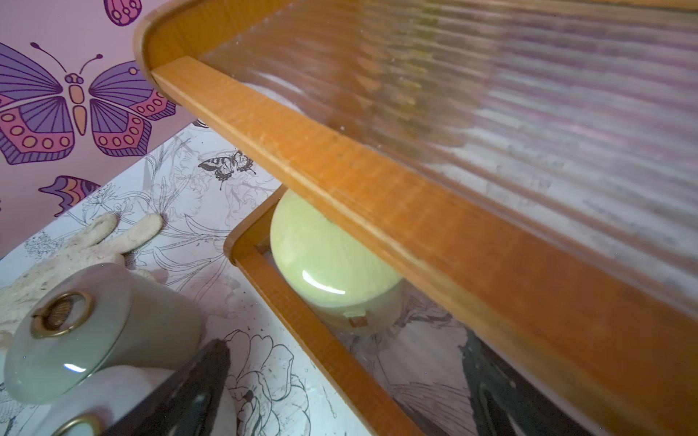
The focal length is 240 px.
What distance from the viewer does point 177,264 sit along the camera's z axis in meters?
0.253

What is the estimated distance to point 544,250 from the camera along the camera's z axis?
0.043 metres

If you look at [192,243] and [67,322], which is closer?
[67,322]

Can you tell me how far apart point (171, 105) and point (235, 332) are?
1.354 feet

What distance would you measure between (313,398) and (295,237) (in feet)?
0.405

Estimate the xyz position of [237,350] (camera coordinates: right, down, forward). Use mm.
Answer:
(-85, 103, 199)

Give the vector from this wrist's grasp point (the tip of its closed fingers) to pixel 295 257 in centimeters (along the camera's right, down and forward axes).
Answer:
(-2.3, -3.2, 2.0)

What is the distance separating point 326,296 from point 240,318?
14.1 centimetres

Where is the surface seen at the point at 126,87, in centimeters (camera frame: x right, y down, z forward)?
(-33.5, -18.2, 37.9)

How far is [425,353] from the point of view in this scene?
0.176 m

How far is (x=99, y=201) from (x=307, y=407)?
371 millimetres

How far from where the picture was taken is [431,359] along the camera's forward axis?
6.81 inches

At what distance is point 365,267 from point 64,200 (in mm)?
528

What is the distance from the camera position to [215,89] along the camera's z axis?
3.75 inches

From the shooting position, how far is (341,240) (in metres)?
0.112

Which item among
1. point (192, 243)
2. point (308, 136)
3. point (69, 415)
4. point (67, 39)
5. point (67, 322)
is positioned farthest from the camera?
point (67, 39)

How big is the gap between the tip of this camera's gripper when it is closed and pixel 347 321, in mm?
30

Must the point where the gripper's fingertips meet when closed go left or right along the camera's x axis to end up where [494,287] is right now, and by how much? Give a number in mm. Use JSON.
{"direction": "right", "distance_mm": 25}

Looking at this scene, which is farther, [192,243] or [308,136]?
[192,243]

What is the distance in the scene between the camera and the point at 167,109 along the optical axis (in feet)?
1.415

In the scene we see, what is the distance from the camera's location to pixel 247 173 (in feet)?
1.011

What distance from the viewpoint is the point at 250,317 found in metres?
0.211

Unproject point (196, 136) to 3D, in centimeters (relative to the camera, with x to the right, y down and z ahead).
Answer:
(-22.0, -10.9, 36.9)

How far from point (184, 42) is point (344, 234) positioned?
11.7 centimetres

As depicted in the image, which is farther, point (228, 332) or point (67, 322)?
point (228, 332)

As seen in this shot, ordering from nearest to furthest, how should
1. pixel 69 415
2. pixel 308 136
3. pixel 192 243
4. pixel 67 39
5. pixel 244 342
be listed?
pixel 308 136 → pixel 69 415 → pixel 244 342 → pixel 192 243 → pixel 67 39

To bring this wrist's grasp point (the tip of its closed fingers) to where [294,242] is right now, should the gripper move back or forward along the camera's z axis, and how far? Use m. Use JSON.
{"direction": "forward", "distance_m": 0.023}
